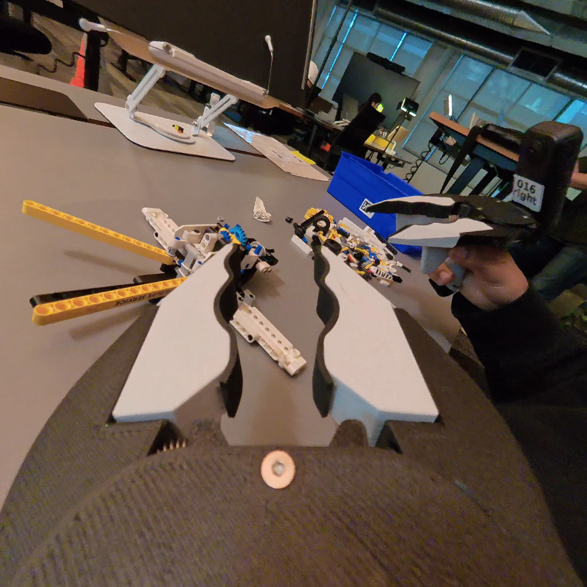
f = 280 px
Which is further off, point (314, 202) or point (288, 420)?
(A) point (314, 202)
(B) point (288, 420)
A

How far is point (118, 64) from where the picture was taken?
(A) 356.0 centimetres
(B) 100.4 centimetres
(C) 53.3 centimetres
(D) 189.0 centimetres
A

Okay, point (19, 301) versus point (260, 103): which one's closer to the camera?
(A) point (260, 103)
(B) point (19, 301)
B

